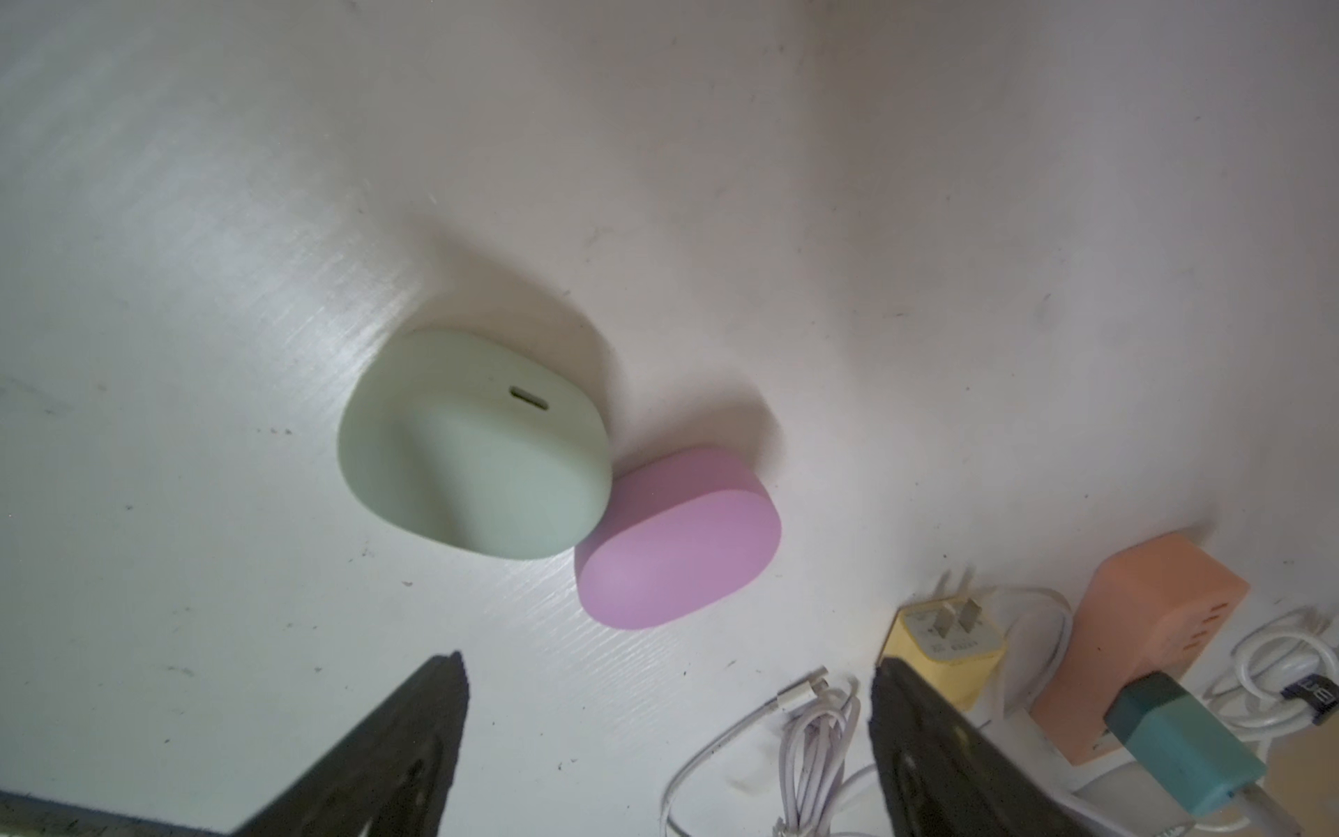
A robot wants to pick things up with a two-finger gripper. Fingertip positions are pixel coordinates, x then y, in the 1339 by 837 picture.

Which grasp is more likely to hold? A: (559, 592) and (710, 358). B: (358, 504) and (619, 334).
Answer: B

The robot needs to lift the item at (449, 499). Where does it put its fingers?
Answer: [[414, 547], [584, 284]]

